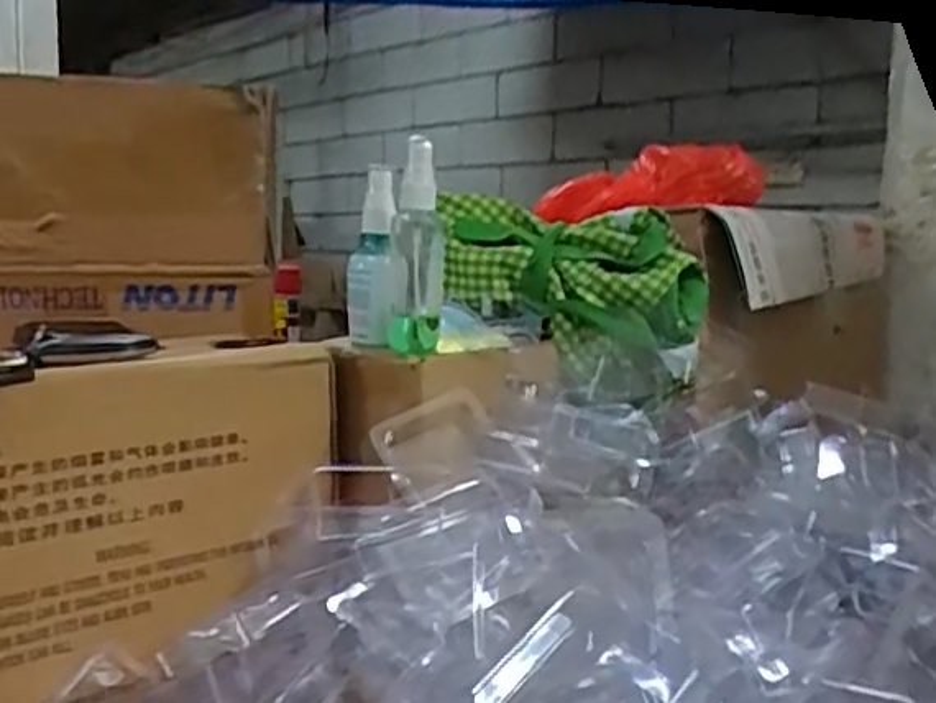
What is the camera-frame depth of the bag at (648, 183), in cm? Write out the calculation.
Opposite edges: (534, 204), (765, 182)
Physical size across the view ~ 20.7 cm
Size in the image = sqrt((765 - 534)**2 + (204 - 182)**2) = 232 px
Focal length ~ 920 px
Depth = focal length * physical size / size in the image = 920 * 20.7 / 232 = 82.1 cm
